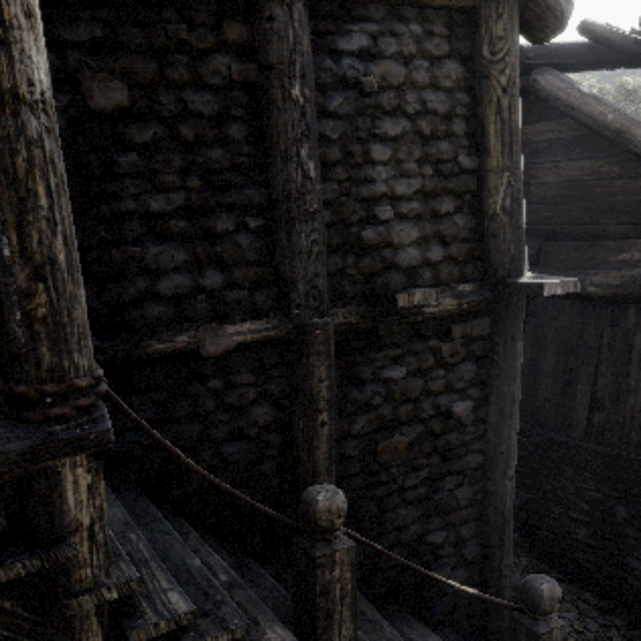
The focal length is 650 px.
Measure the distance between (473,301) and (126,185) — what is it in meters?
3.71

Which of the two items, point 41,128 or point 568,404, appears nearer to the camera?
point 41,128

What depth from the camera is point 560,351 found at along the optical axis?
1045 cm

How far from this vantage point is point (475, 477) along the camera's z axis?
7.54m

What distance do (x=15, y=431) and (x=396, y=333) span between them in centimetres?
445

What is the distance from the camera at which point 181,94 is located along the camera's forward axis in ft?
17.3

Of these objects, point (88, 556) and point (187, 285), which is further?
point (187, 285)

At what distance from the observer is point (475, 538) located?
7713 mm

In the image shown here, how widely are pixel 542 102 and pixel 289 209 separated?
6.44 m

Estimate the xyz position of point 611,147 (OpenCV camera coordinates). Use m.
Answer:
(3.88, -2.29, 9.76)

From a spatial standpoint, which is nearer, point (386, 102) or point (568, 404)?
point (386, 102)

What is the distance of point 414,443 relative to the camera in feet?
22.6

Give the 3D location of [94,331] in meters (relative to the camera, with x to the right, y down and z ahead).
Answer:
(-1.81, 0.09, 5.00)

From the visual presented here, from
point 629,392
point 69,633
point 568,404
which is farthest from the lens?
point 568,404

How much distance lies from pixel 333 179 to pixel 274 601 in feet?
12.0

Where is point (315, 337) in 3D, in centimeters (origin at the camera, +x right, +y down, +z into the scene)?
(-7, 17, 589)

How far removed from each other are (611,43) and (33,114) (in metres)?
9.55

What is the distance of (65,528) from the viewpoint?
9.24ft

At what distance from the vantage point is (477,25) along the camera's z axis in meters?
6.76

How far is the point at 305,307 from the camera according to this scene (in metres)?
5.82

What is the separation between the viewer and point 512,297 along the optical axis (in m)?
7.17

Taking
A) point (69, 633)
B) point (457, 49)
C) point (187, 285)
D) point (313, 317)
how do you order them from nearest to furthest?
point (69, 633) → point (187, 285) → point (313, 317) → point (457, 49)

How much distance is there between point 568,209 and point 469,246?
4.12 meters
